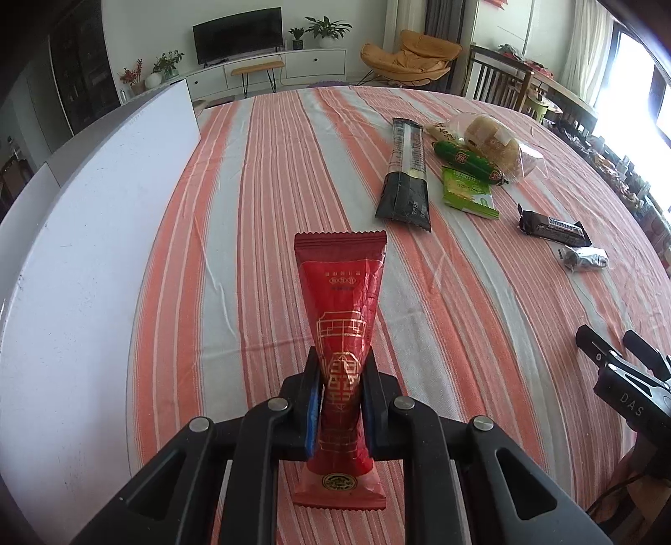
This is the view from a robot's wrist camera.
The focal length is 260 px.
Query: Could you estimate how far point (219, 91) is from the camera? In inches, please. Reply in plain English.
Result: The estimated depth of point (219, 91) from the camera is 69 inches.
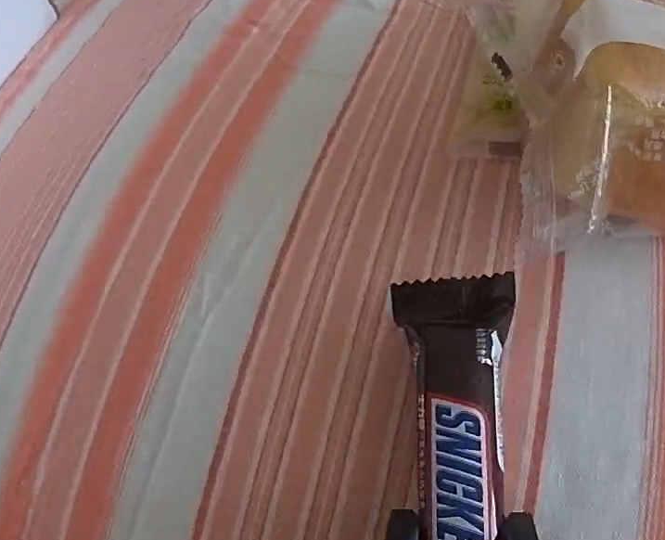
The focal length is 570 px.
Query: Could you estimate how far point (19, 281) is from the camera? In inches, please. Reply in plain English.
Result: The estimated depth of point (19, 281) from the camera is 8 inches.
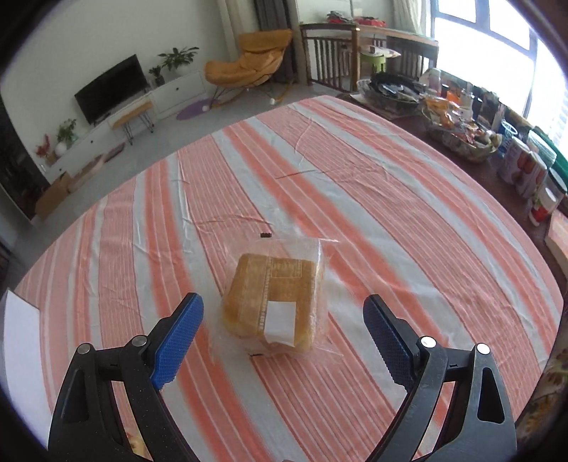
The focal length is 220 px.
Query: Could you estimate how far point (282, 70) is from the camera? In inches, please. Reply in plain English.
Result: The estimated depth of point (282, 70) from the camera is 73 inches.
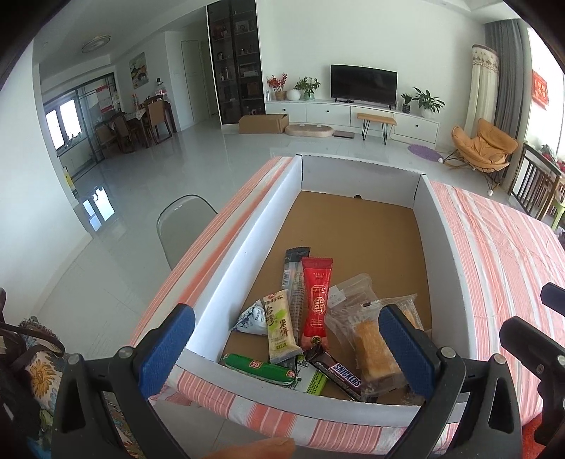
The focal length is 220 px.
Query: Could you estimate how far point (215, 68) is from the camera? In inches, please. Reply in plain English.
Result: The estimated depth of point (215, 68) from the camera is 94 inches.
